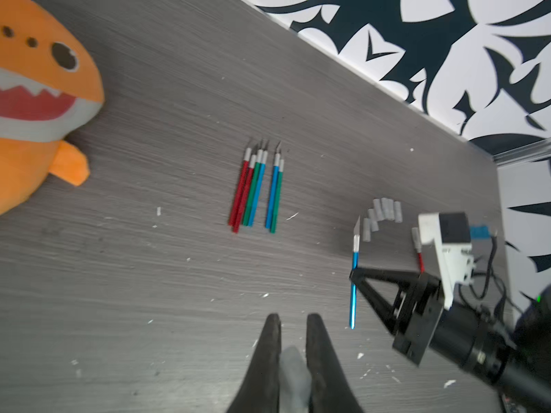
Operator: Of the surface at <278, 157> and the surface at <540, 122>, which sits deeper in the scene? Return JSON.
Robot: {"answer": "surface at <540, 122>"}
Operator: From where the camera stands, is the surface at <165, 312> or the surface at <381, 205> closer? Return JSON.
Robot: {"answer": "surface at <165, 312>"}
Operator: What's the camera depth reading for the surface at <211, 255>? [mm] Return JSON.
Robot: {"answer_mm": 317}
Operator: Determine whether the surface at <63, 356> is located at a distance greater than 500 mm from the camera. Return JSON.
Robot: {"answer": false}
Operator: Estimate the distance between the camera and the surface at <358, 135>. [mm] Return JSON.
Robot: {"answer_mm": 468}
